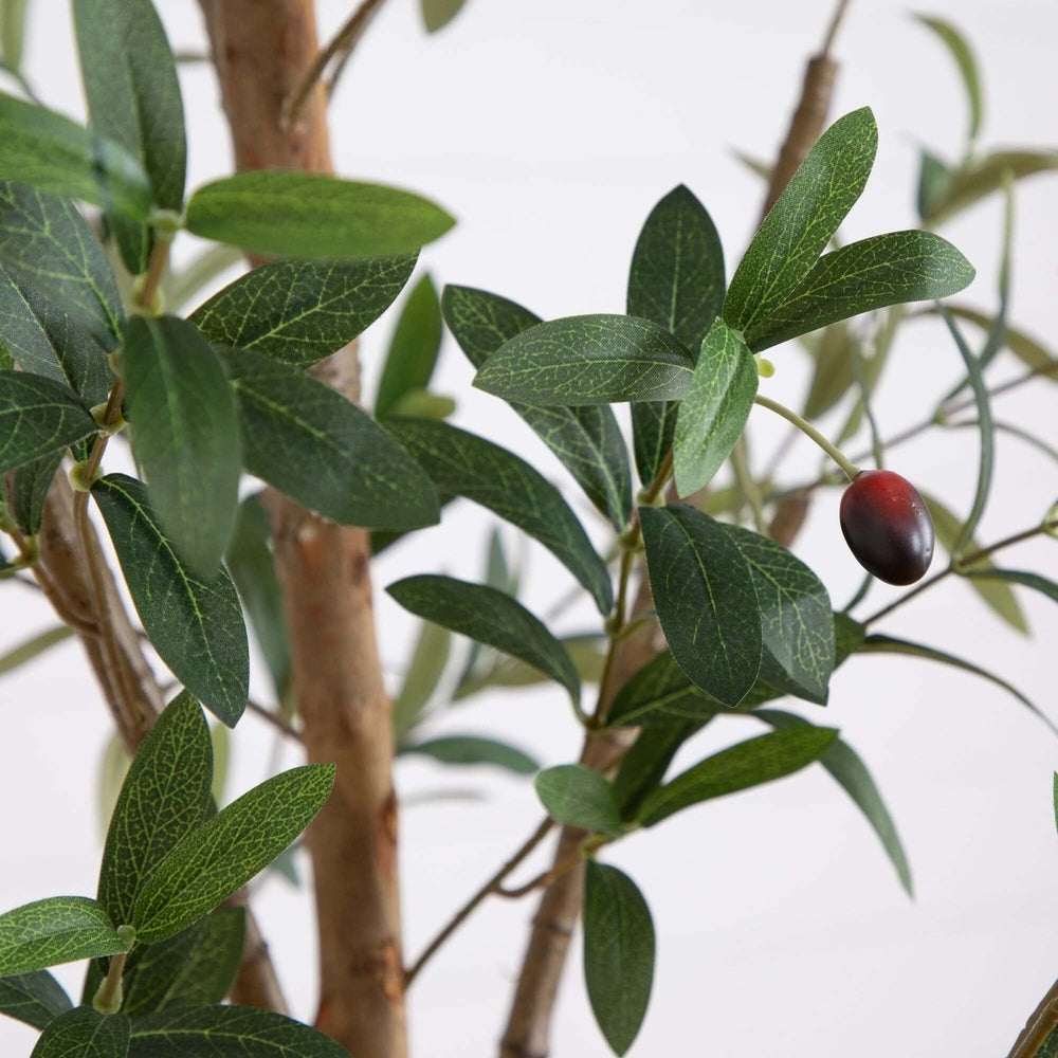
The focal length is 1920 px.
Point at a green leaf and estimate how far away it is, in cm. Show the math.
Pixel: (313, 215)
Edge pixels: (188, 208), (453, 223)
Size in pixels = sqrt((453 - 188)^2 + (223 - 208)^2) = 265 px
Actual size: about 4.4 cm
Distance from the camera = focal length * actual size / size in pixels = 1920 * 4.4 / 265 = 31.9 cm
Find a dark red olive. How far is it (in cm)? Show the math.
Pixel: (888, 526)
Edge pixels: (863, 470), (912, 583)
Size in pixels = sqrt((912 - 863)^2 + (583 - 470)^2) = 123 px
Actual size: about 2.4 cm
Distance from the camera = focal length * actual size / size in pixels = 1920 * 2.4 / 123 = 37.5 cm
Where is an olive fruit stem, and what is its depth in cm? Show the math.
Pixel: (810, 434)
Edge pixels: (758, 394), (858, 472)
Size in pixels = sqrt((858 - 758)^2 + (472 - 394)^2) = 127 px
Actual size: about 2.5 cm
Distance from the camera = focal length * actual size / size in pixels = 1920 * 2.5 / 127 = 37.8 cm
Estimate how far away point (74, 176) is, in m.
0.314
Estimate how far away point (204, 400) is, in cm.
31.4
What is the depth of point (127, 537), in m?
0.378
